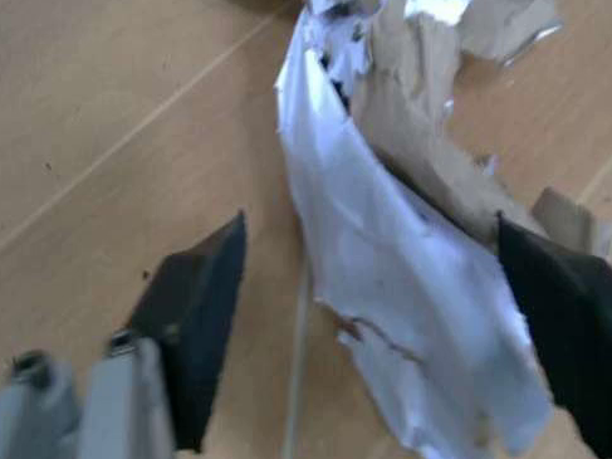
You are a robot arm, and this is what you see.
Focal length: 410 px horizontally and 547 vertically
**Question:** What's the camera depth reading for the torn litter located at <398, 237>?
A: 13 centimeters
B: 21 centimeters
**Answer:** A

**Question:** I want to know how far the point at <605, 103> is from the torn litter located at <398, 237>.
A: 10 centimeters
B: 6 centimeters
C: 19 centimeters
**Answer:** A

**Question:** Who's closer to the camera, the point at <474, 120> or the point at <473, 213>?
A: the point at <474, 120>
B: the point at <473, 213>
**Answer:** B

